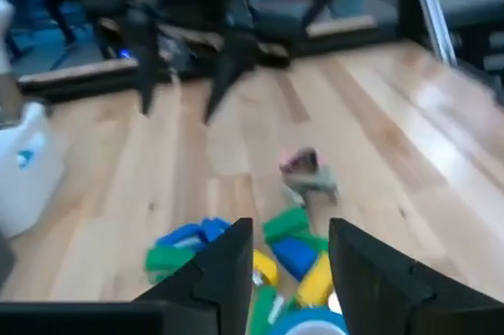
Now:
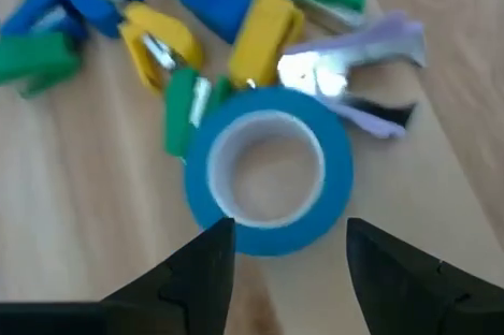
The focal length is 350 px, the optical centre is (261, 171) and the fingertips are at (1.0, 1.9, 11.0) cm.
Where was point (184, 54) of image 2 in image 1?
[271, 278]
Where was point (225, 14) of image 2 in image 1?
[300, 261]
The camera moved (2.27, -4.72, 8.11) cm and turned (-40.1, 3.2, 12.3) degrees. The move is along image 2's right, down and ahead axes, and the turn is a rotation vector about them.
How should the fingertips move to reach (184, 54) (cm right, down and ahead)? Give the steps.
Match in image 1: (271, 278)
Lens distortion: small
Without the rotation = (271, 278) rotated by (40.1, -3.2, -12.3) degrees = (246, 21)
Shift in x = 246 - 184 = 62 px
Pixels from centre = 246 - 261 = -15 px
Depth = (focal length · move right - pixels from centre · move ahead) / shift = (350 · 2.27 - (-15) · 8.11) / 62 = (794.5 - (-121.65)) / 62 = 916.15 / 62 = 14.8 cm
Right of the camera = (x - centre x) · depth / focal length = (184 - 261) · 14.8 / 350 = -3.3 cm
Down from the camera = (y - centre y) · depth / focal length = (54 - 171) · 14.8 / 350 = -4.9 cm
Offset = (right, down, depth) - fingertips = (-3.3, -4.9, 14.8) - (1.0, 1.9, 11.0) = (-4.3, -6.8, 3.8) cm
Between the fingers? no
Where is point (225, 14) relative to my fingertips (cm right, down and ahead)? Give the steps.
Match in image 1: (300, 261)
Lens distortion: small
Without the rotation = (300, 261) rotated by (40.1, -3.2, -12.3) degrees = (273, -5)
Shift in x = 273 - 225 = 48 px
Pixels from centre = 273 - 261 = 12 px
Depth = (focal length · move right - pixels from centre · move ahead) / shift = (350 · 2.27 - 12 · 8.11) / 48 = (794.5 - 97.32) / 48 = 697.18 / 48 = 14.5 cm
Right of the camera = (x - centre x) · depth / focal length = (225 - 261) · 14.5 / 350 = -1.5 cm
Down from the camera = (y - centre y) · depth / focal length = (14 - 171) · 14.5 / 350 = -6.5 cm
Offset = (right, down, depth) - fingertips = (-1.5, -6.5, 14.5) - (1.0, 1.9, 11.0) = (-2.5, -8.4, 3.5) cm
Between the fingers? no
